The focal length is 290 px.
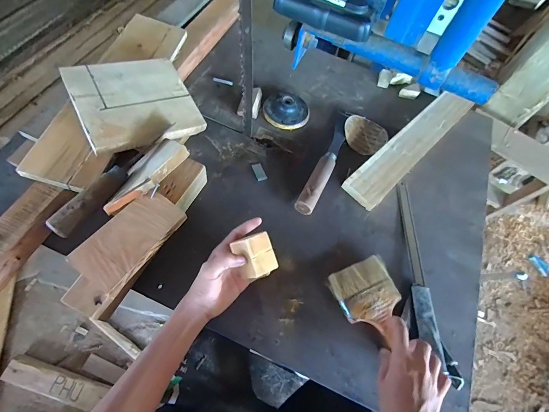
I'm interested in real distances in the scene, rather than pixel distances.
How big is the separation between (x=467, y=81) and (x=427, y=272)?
0.283 metres

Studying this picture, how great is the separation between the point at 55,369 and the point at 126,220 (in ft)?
2.973

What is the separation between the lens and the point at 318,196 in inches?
18.77

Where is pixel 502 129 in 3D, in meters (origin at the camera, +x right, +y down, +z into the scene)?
(0.781, -0.261, 0.999)

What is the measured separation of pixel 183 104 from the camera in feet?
1.667

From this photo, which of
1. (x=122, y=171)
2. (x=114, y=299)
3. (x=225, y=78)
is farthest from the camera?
(x=225, y=78)

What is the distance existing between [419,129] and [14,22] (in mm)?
1478

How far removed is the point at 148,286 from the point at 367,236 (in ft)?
1.132

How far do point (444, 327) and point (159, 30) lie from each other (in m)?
0.730

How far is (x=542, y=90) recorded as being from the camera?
0.966 m

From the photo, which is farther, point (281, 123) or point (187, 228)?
point (281, 123)

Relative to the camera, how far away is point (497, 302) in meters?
1.324

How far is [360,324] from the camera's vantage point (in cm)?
41.6

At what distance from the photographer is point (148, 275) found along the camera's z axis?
419mm

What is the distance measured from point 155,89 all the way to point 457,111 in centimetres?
60.5

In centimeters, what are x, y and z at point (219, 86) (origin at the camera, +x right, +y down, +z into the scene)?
(-11.2, -24.7, 60.2)

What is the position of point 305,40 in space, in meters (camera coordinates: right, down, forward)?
(0.037, -0.194, 0.343)

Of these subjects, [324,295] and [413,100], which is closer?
[324,295]

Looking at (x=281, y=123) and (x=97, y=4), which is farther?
(x=97, y=4)

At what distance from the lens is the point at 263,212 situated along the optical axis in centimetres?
47.2

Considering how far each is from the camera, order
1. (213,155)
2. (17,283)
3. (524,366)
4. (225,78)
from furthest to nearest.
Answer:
(524,366), (17,283), (225,78), (213,155)

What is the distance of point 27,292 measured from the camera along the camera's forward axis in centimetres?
107.0

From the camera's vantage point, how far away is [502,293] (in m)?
1.347
